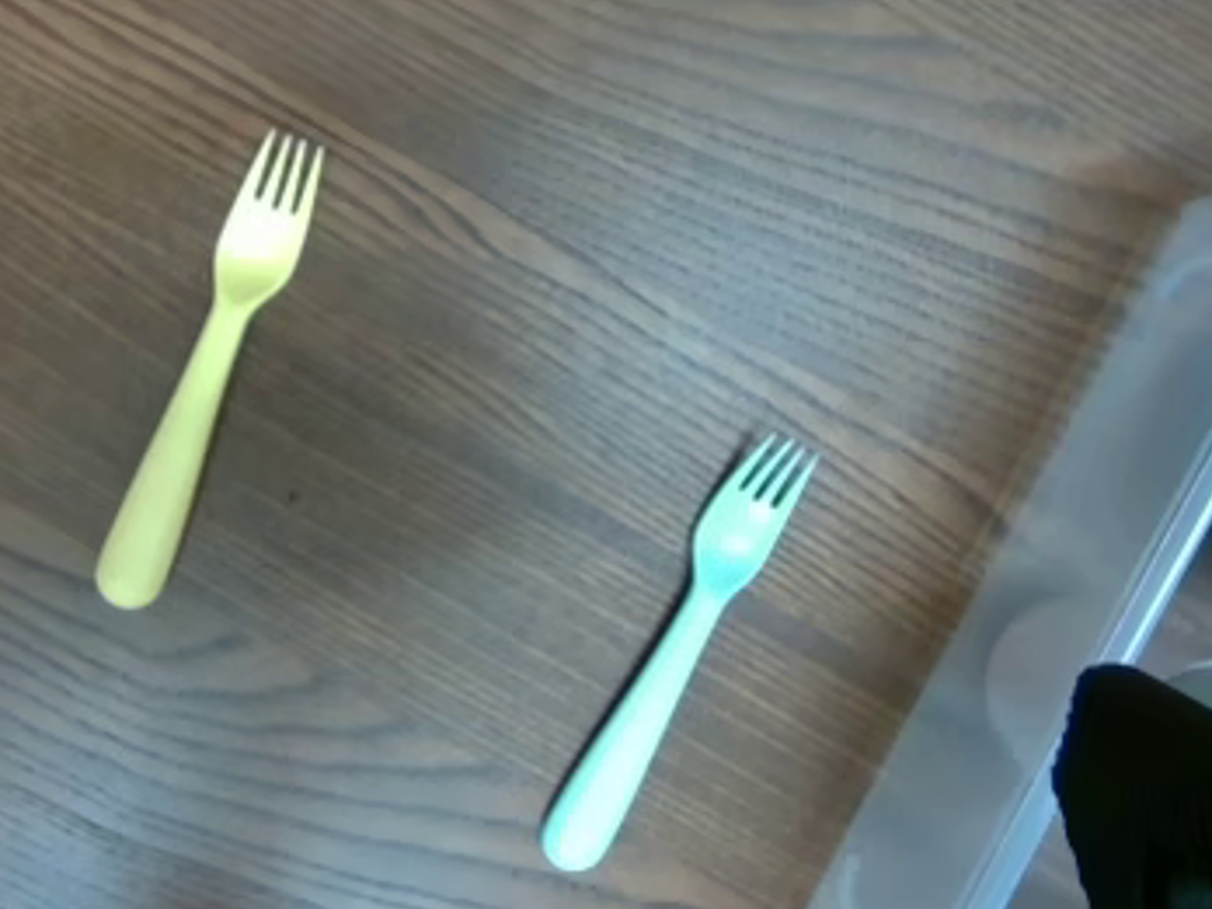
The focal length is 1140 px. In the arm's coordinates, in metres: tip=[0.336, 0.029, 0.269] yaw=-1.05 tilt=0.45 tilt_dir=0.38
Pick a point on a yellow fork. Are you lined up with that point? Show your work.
Yellow fork: pixel (259, 242)
Going straight down, the gripper lands at: (454, 399)
Offset right in the image ≈ -0.063 m
Offset up in the image ≈ 0.050 m
Image right, in the arm's axes = (cos(yaw), sin(yaw)) = (cos(-1.05), sin(-1.05)) = (0.498, -0.867)
Image up, in the arm's axes = (-sin(yaw), cos(yaw)) = (0.867, 0.498)
Move = offset right * image right + offset up * image up = -0.063 * (0.498, -0.867) + 0.050 * (0.867, 0.498) = (0.012, 0.080) m
Target = tip + move = (0.336, 0.029) + (0.012, 0.080) = (0.348, 0.109) m
Distance to move = sqrt(0.012^2 + 0.080^2) = 0.081 m
Lined up (within 0.02 m)? 0.081 >= 0.02, so no
